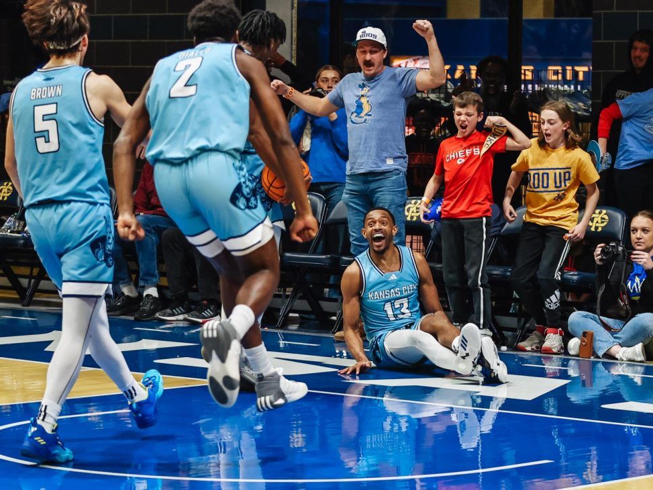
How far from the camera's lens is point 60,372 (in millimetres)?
5428

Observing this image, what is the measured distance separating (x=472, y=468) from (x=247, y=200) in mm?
1449

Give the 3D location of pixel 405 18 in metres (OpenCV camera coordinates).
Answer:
(0.78, -2.24, 12.65)

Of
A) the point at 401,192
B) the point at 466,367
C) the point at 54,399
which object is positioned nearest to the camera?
the point at 54,399

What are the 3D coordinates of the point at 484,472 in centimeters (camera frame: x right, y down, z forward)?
(65, 93, 522)

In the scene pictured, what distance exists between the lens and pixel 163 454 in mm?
5616

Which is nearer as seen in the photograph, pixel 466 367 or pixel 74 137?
pixel 74 137

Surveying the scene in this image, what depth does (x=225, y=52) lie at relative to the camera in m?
5.28

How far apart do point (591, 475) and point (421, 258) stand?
3085 millimetres

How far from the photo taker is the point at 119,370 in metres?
5.75

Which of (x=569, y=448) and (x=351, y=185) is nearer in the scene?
(x=569, y=448)

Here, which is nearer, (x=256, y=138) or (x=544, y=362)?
(x=256, y=138)

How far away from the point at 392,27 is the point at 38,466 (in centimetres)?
821

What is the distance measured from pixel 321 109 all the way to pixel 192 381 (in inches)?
109

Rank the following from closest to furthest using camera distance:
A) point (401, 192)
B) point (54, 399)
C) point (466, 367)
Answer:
point (54, 399) → point (466, 367) → point (401, 192)

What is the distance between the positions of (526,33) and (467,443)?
22.5ft

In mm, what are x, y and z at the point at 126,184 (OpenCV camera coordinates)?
(-832, -253, 5348)

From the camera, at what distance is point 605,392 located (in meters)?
7.36

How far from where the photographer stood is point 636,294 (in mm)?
9008

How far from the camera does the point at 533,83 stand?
38.7 ft

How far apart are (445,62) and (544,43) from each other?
999mm

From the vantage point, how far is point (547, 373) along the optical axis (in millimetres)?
8085

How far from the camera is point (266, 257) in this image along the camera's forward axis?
5.30 meters
